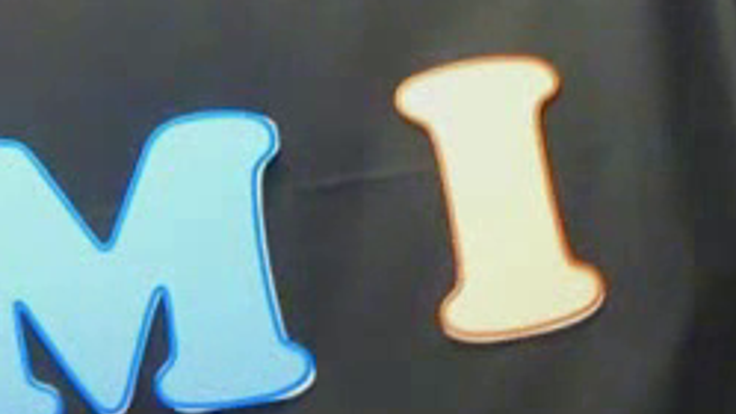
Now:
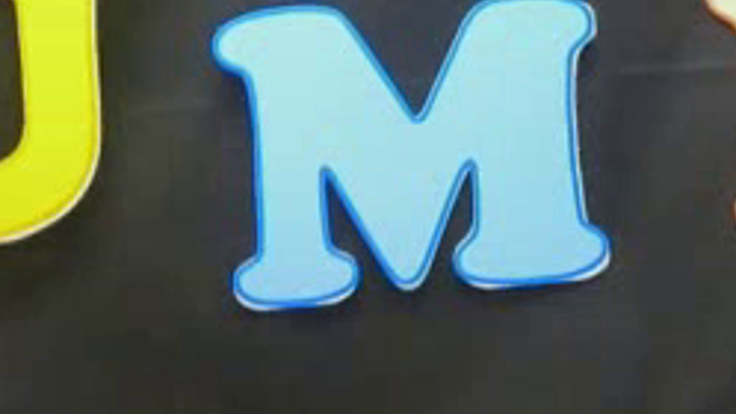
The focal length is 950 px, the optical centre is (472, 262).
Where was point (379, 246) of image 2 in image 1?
[80, 377]
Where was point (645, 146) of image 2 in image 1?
[342, 257]
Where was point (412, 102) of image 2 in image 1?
[99, 231]
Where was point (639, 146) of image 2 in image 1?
[336, 257]
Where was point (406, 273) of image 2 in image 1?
[109, 402]
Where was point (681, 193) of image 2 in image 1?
[382, 302]
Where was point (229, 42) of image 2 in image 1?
out of view
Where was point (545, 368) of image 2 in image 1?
out of view
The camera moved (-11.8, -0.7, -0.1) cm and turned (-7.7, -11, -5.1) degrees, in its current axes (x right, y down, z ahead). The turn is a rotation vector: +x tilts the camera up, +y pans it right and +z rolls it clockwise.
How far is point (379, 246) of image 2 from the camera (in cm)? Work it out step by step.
In image 1: (80, 377)
Lens distortion: too large to triangulate
Estimated depth ≈ 86.1 cm
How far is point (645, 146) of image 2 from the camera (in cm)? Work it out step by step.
In image 1: (342, 257)
Lens distortion: too large to triangulate
Estimated depth ≈ 90.0 cm
